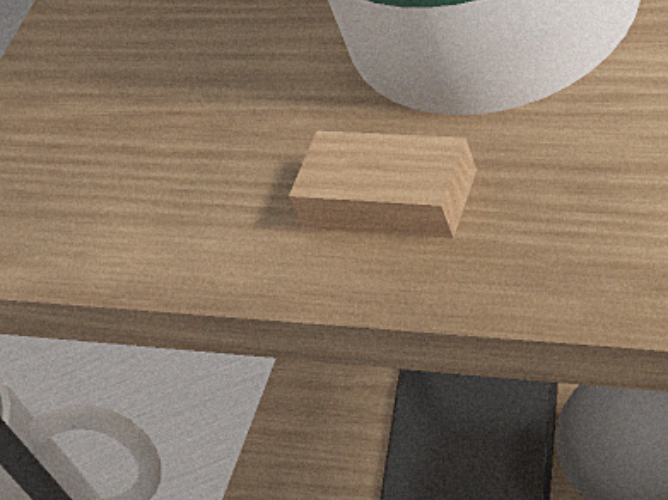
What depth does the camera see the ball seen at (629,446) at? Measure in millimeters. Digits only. 534
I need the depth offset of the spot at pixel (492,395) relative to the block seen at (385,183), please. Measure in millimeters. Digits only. 237
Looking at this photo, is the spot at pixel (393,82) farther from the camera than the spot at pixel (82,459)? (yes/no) no
